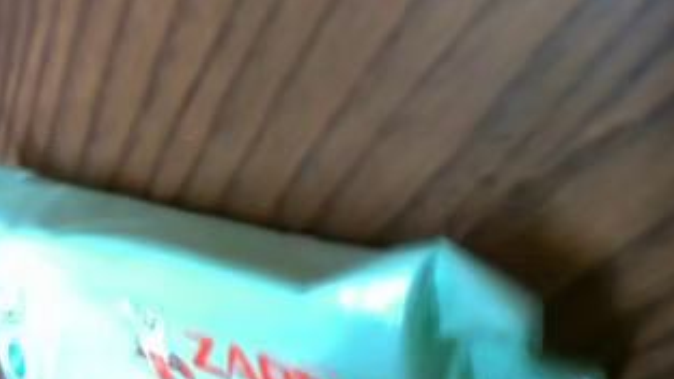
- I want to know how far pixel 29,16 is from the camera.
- 13.7 cm.
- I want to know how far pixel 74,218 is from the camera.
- 12.0 cm.
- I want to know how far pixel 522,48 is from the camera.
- 8.0 cm.
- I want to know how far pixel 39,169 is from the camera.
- 15.1 cm.
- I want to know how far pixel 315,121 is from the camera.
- 10.2 cm.
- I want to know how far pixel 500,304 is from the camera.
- 7.8 cm.
